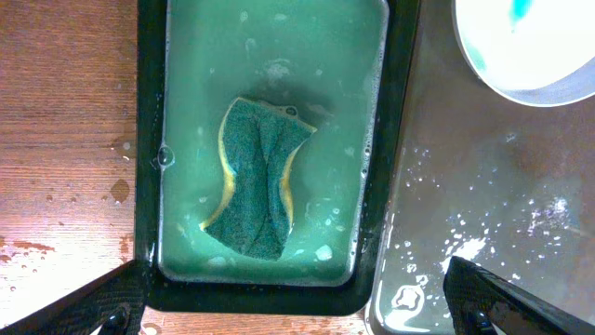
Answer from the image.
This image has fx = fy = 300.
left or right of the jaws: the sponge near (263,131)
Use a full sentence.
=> For alignment with the sponge near (263,131), the direction of travel is left.
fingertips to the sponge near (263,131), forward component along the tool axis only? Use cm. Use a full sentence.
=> The fingertips would draw level with the sponge near (263,131) after a forward move of 14.7 cm.
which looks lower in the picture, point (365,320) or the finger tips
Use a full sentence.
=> In the picture, point (365,320) appears lower than the finger tips.
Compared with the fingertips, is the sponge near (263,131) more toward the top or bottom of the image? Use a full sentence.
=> The sponge near (263,131) is nearer the top of the image than the fingertips.
